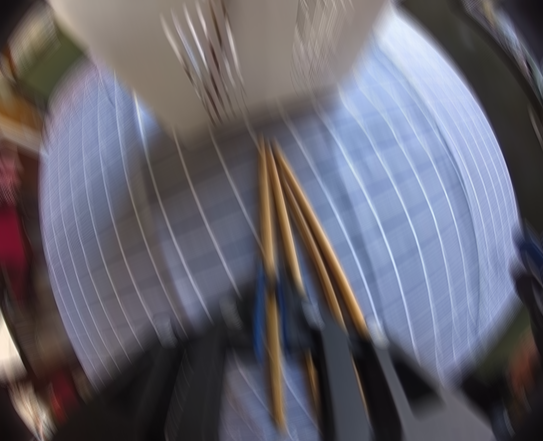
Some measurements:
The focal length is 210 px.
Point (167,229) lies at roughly 13 centimetres from the camera.
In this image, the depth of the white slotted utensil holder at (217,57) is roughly 7 centimetres.
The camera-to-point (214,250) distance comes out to 13 centimetres.
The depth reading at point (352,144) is 13 centimetres.
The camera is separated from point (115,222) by 14 centimetres.
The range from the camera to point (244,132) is 14 centimetres.
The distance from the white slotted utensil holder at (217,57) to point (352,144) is 11 centimetres.
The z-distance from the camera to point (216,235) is 13 centimetres.
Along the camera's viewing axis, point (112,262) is 13 centimetres out.
